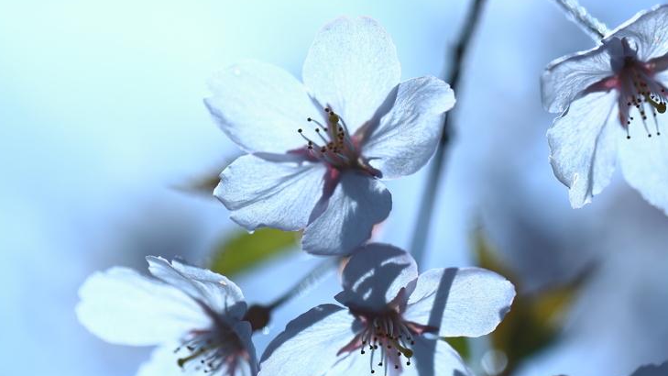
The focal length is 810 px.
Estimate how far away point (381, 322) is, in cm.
10.2
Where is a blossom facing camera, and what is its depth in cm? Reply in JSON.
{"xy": [388, 349], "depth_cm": 10.3}
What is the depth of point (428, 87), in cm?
9.5
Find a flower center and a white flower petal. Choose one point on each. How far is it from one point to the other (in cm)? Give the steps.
Flower center: at (640, 92), depth ≈ 11.0 cm
White flower petal: at (136, 309), depth ≈ 11.1 cm
Gap in the image plane ≈ 7.5 cm
Depth gap = 11.1 − 11.0 = 0.1 cm
Total distance = √(gap in the image plane² + depth gap²) = √(7.5² + 0.1²) = 7.5 cm
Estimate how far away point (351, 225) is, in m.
0.096
